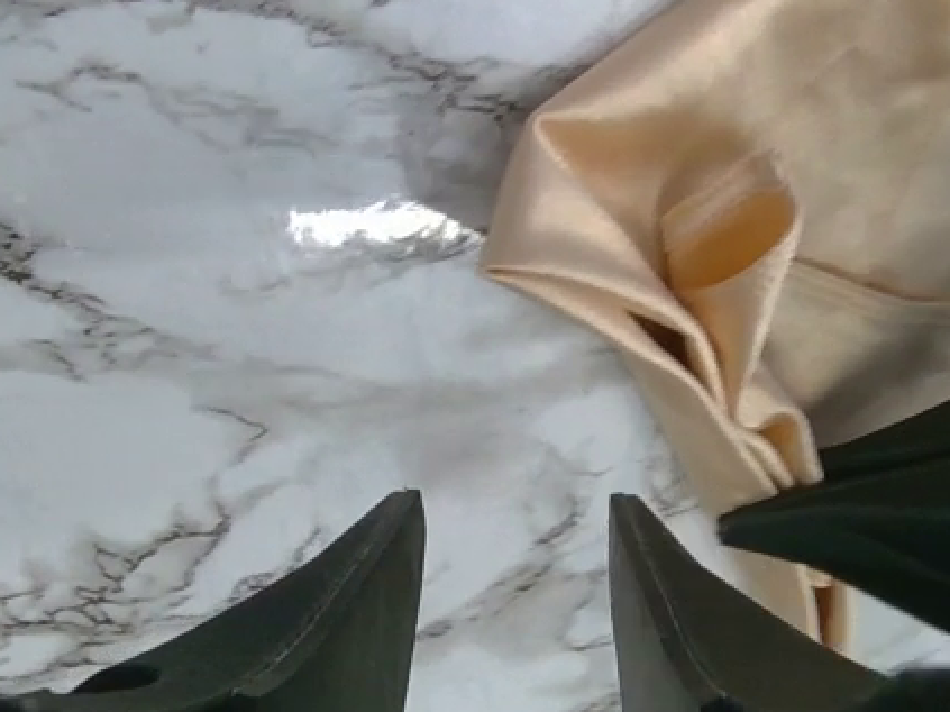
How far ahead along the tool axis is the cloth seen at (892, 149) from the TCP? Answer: That'd be 125 mm.
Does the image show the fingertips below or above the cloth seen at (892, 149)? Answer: The fingertips appear below the cloth seen at (892, 149) in the image.
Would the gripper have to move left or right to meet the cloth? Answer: Right for the cloth.
